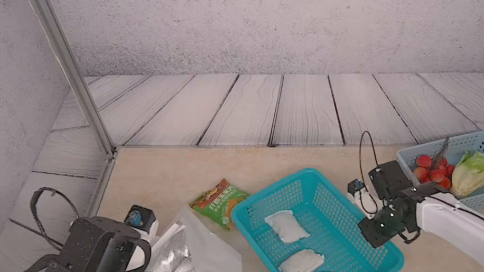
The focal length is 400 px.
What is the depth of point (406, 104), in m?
1.160
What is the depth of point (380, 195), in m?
0.786
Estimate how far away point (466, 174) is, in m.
1.088
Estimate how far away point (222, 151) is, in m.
1.243
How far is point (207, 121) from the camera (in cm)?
120.1
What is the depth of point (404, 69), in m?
1.070
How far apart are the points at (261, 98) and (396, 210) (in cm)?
57.7
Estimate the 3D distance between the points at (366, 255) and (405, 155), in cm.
33.1
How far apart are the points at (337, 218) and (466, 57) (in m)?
0.539
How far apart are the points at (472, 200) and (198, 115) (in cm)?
79.2
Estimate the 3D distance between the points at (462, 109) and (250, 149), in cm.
64.0
